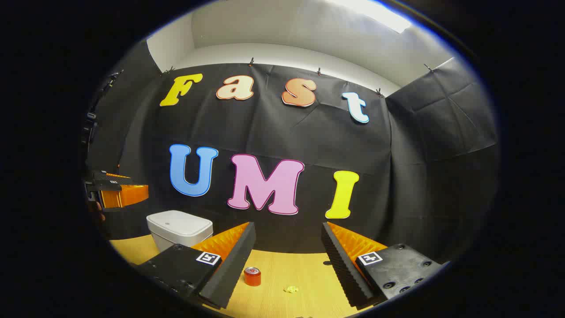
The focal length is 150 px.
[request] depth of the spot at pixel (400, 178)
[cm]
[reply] 67.1 cm
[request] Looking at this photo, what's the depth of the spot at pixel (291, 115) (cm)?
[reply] 71.5 cm
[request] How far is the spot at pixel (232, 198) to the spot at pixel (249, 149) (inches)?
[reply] 11.3 in
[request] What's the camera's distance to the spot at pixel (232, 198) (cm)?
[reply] 64.3 cm
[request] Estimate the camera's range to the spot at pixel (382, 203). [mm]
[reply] 714 mm
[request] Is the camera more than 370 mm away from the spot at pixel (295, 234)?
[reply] Yes
